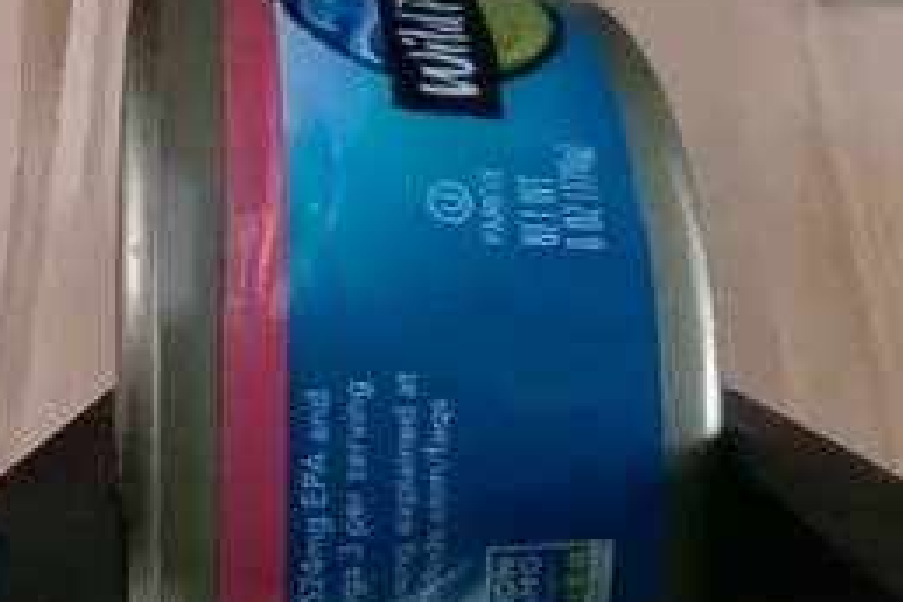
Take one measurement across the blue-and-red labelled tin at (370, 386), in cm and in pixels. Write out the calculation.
Physical span ≈ 4.4 cm
Edges: (120, 386), (715, 386)
Span in pixels = 715 − 120 = 595 px
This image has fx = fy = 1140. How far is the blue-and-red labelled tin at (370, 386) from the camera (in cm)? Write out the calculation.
Distance = focal length × physical span ÷ span in pixels = 1140 × 4.4 ÷ 595 = 8.4 cm
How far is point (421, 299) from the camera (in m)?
0.08
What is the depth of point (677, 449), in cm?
8.4
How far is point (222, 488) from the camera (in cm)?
7.6
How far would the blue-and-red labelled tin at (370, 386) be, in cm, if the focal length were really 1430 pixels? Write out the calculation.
Distance = focal length × physical span ÷ span in pixels = 1430 × 4.4 ÷ 595 = 10.6 cm
